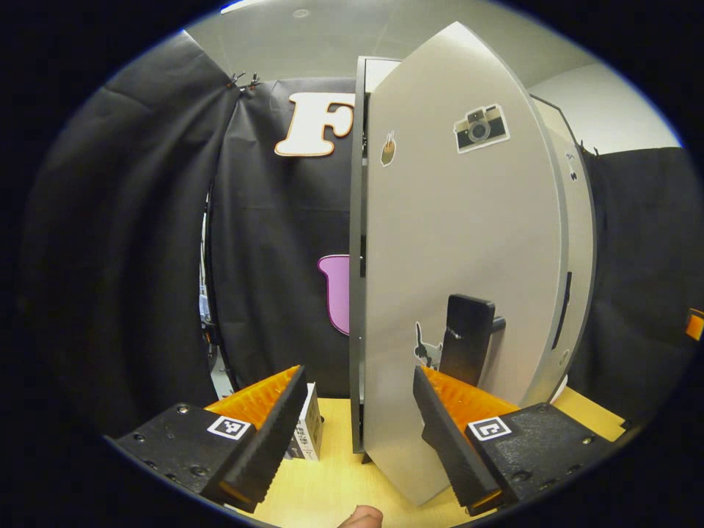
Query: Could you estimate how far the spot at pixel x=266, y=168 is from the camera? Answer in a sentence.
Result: That's 61.1cm.
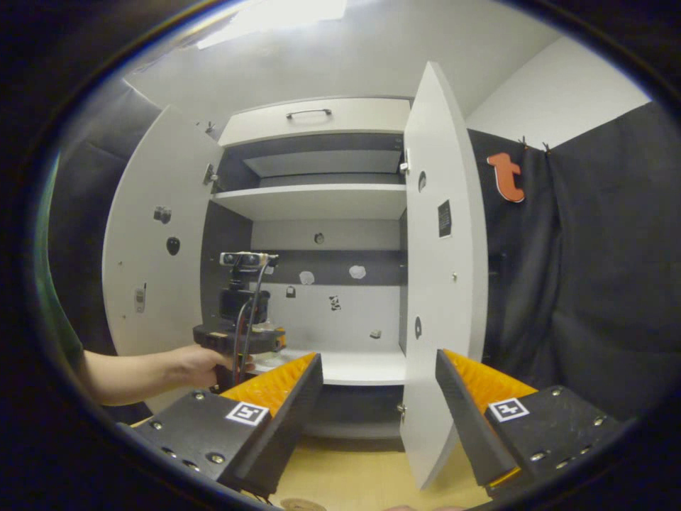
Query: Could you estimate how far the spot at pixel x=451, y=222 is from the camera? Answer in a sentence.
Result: That's 20.0cm.
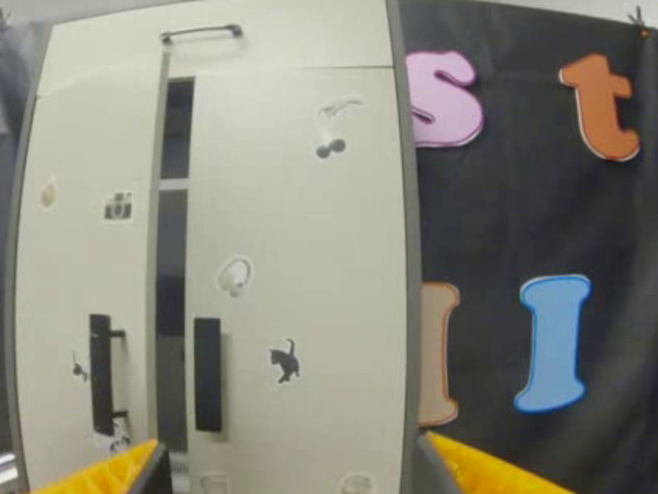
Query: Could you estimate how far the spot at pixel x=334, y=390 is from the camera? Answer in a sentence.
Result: That's 52.7cm.
